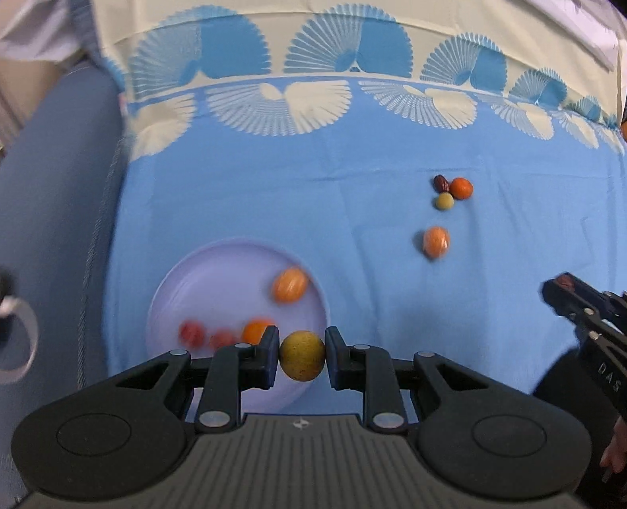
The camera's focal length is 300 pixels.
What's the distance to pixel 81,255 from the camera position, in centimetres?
28.4 centimetres
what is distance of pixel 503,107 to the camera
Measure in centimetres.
56.2 centimetres
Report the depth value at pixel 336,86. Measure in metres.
0.523 metres
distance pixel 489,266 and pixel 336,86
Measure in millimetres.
435 millimetres
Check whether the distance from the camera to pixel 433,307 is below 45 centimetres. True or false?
True
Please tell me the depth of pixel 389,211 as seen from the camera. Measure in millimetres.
403 millimetres
